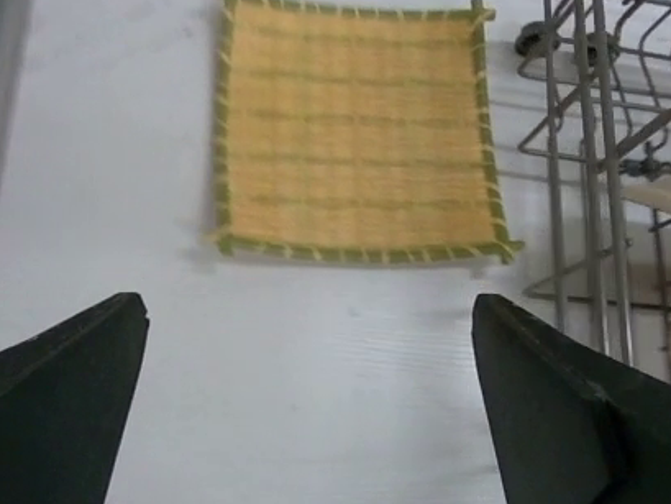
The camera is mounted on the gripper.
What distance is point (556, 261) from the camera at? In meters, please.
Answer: It's roughly 0.48 m from the lens.
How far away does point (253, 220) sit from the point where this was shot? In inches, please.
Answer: It's about 17 in away.
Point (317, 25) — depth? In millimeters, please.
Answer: That's 502 mm.
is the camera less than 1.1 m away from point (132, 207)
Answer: Yes.
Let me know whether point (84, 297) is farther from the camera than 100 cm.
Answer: No.
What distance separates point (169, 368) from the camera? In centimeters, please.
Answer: About 42 cm from the camera.
